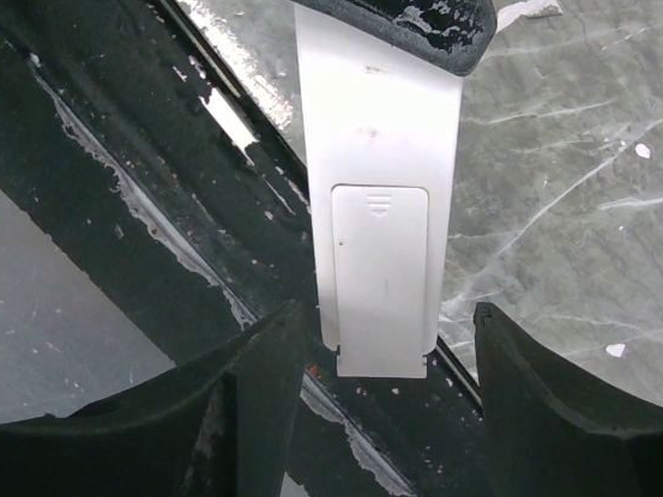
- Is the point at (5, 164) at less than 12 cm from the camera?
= no
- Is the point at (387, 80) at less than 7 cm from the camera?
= no
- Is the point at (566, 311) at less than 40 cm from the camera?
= yes
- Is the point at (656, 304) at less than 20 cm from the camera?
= no
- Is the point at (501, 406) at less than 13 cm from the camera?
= yes
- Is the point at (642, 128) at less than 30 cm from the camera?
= yes
